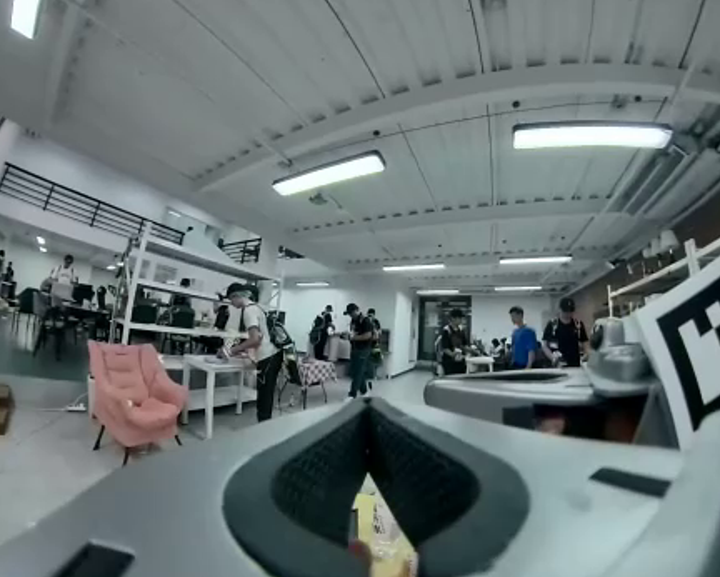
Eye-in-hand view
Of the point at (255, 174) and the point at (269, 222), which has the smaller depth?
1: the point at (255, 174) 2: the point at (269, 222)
1

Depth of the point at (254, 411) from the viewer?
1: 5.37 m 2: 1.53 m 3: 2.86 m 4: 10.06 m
3

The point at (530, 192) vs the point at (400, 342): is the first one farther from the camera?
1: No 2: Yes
1

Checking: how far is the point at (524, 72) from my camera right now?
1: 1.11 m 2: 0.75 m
1

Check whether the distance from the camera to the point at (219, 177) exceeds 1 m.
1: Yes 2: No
1

